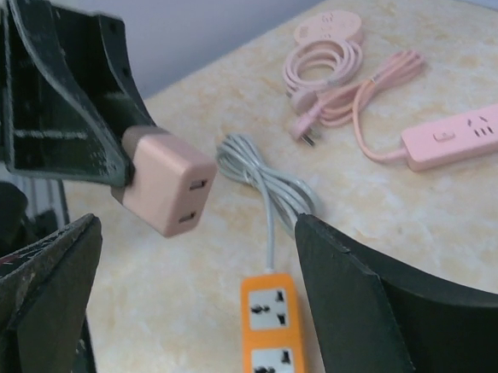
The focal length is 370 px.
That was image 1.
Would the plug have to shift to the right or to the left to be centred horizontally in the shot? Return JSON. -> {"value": "right"}
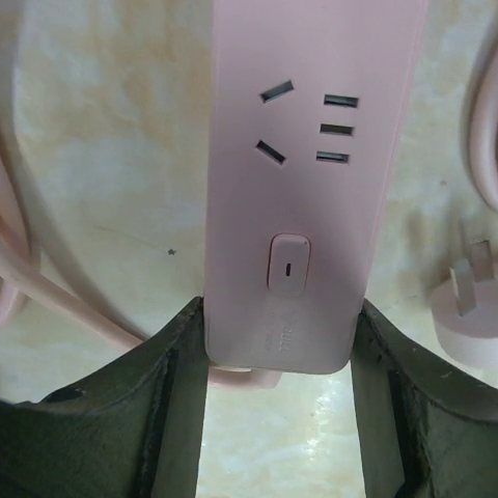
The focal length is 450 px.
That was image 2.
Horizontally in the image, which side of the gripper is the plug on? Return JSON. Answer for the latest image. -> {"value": "right"}
